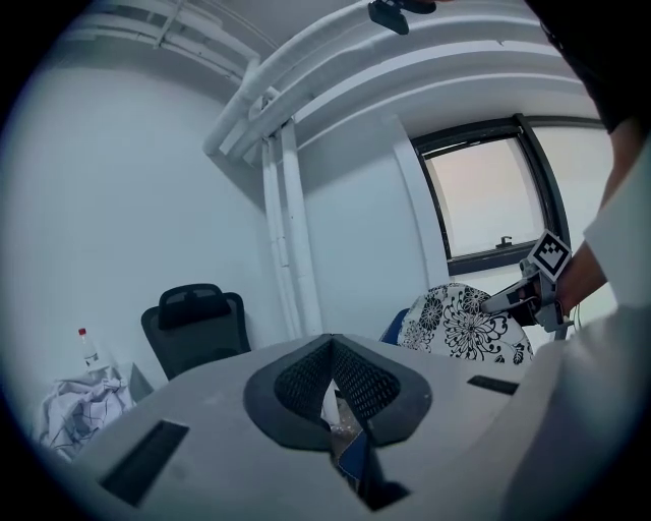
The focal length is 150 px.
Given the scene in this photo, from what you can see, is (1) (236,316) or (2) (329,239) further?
(2) (329,239)

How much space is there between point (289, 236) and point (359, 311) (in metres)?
0.54

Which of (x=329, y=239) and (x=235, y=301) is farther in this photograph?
(x=329, y=239)

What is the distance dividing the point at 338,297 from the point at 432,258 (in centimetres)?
52.4

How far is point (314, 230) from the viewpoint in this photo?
2.981ft

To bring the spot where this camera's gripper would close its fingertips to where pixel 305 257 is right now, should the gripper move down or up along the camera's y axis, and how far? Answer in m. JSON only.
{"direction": "up", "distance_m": 0.068}

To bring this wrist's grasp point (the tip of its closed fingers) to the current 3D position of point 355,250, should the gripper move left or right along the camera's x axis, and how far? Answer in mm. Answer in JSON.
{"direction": "right", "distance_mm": 136}

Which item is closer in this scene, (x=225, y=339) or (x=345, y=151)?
(x=225, y=339)

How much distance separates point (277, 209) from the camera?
0.79 m

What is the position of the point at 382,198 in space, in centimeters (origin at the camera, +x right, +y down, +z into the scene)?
(26.8, -30.2, 69.4)

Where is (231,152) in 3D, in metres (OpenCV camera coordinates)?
(-0.651, -0.737, 0.810)

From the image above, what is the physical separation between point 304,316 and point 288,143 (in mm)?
932

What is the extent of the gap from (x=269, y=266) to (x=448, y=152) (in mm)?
1398

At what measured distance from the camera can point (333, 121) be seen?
2.531 feet

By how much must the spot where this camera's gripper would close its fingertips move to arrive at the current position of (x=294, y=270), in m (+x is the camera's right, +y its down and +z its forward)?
(-0.172, -0.008, 0.636)

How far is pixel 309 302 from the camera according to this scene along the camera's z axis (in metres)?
0.71

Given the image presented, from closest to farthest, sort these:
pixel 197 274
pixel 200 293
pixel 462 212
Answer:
1. pixel 200 293
2. pixel 197 274
3. pixel 462 212

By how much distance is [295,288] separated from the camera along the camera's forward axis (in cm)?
75.6

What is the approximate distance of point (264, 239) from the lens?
40.02 inches

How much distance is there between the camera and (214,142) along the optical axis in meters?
0.66

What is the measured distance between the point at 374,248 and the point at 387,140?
22.41 inches

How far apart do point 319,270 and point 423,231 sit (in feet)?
1.93

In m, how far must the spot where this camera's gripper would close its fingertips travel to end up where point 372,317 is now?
0.73

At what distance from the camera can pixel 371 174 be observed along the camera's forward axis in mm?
708

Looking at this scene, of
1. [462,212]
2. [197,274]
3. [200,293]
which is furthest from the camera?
[462,212]

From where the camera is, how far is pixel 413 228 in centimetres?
63.3

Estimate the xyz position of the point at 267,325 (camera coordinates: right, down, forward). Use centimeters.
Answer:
(-39.2, 41.5, 91.3)
